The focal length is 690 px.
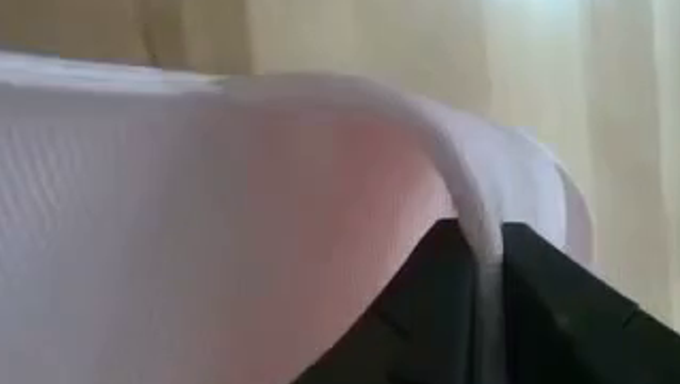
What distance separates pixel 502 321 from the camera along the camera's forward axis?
93mm

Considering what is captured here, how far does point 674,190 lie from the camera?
0.890 ft

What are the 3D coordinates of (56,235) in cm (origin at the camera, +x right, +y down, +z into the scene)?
(-5.1, 0.8, 13.6)

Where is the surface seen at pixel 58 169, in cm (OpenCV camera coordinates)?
(-5.1, -0.4, 13.5)

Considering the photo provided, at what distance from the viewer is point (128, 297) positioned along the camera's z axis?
14.4 cm

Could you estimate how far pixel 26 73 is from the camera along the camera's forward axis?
130 mm

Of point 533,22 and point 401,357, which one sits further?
point 533,22

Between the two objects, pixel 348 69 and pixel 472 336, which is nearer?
pixel 472 336

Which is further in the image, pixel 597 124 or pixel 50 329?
pixel 597 124

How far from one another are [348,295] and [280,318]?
0.015m

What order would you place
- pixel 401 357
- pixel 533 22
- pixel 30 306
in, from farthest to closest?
1. pixel 533 22
2. pixel 30 306
3. pixel 401 357

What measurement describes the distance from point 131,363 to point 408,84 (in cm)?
9.5

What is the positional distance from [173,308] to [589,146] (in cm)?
15.3

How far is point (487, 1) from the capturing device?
199mm

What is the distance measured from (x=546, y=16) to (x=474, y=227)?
14.2 cm

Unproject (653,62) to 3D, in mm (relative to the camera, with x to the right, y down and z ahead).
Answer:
(121, -49, 252)

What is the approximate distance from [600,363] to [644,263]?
0.222 m

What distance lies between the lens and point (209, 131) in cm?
14.6

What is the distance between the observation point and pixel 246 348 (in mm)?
151

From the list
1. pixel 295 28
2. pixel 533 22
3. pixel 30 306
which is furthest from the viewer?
pixel 533 22

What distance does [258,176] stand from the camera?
148 mm

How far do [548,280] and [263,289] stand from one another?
8.0 centimetres

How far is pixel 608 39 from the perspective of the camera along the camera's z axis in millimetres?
235
